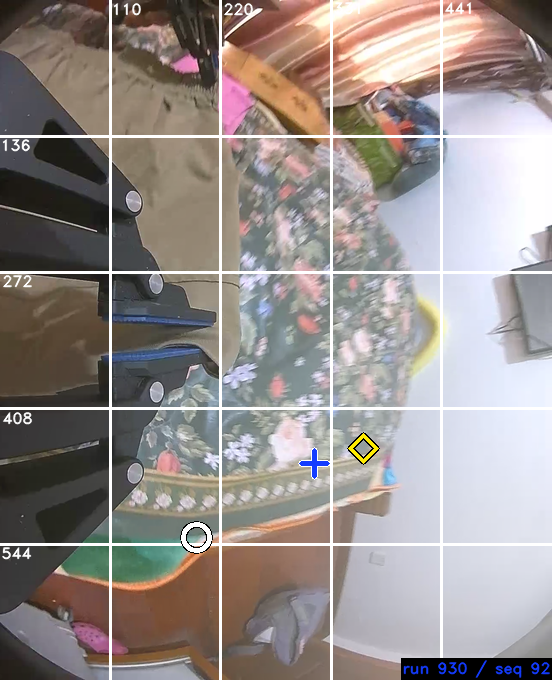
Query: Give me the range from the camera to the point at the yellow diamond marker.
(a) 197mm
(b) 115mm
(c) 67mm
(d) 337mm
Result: d
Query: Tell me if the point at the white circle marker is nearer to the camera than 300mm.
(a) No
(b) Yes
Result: b
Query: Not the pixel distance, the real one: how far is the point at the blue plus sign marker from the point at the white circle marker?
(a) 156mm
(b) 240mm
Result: a
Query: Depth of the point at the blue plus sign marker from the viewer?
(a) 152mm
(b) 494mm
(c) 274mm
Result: c
